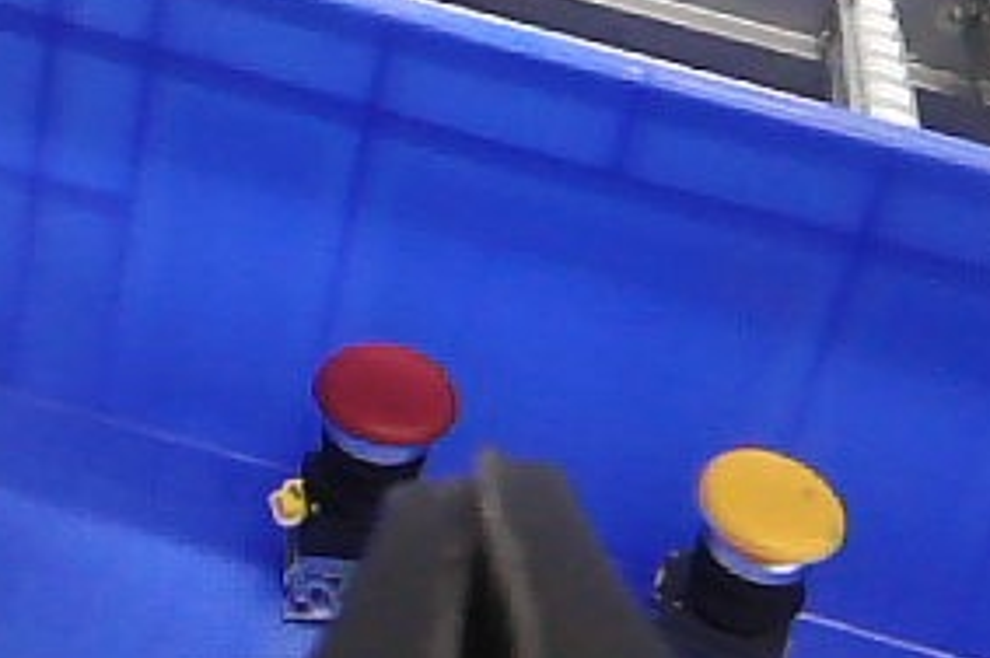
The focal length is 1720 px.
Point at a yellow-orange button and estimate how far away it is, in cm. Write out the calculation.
Pixel: (760, 502)
Endpoints: (719, 455), (823, 559)
Apparent size = √((823 - 719)² + (559 - 455)²) = 147 px
Physical size ≈ 3.7 cm
Depth = focal length · physical size / apparent size = 1720 · 3.7 / 147 = 43.3 cm
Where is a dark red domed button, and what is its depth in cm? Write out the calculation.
Pixel: (379, 390)
Endpoints: (316, 395), (456, 395)
Apparent size = 456 - 316 = 140 px
Physical size ≈ 3.7 cm
Depth = focal length · physical size / apparent size = 1720 · 3.7 / 140 = 45.5 cm
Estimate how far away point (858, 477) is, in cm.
49.5
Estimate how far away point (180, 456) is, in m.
0.52
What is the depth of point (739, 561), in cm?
43.4
